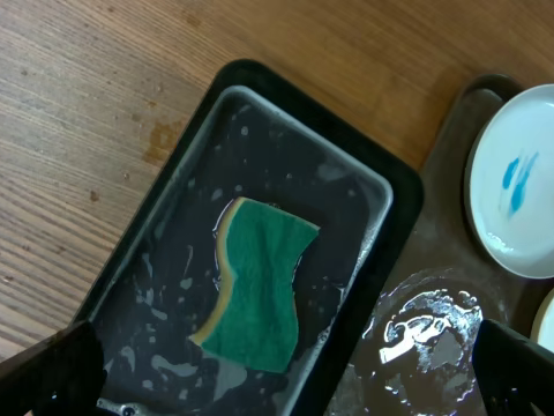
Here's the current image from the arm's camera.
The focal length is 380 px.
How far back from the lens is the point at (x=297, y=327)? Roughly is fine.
Somewhere near 29 cm.
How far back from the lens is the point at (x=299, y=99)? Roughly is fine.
Somewhere near 30 cm.
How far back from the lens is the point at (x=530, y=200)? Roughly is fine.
Somewhere near 37 cm.
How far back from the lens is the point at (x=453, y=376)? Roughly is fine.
Somewhere near 35 cm.
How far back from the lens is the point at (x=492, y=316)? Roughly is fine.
Somewhere near 36 cm.
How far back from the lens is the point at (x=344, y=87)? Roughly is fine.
Somewhere near 32 cm.
